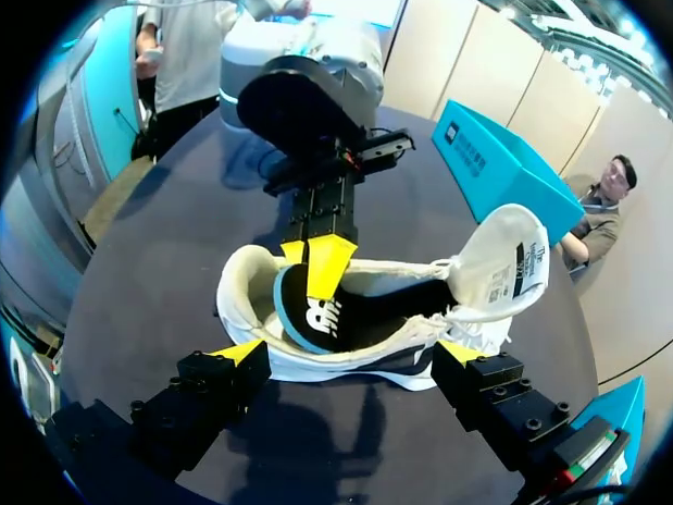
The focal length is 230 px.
Tell me the distance between the camera and point [328, 343]. Give it in inches. Just the number.
Answer:
5.1
Depth to the tongue at [505, 259], please. Give it in inches. Just the number.
Answer:
4.3
Need the closer of the insole at [320, 313] and point [455, 356] to the camera.
Answer:
point [455, 356]
Distance from the insole at [320, 313] to the tongue at [505, 259] in inches? Just the number.
Answer:
4.6
Point [401, 273] further away than point [444, 81]? Yes or no?
Answer:
no
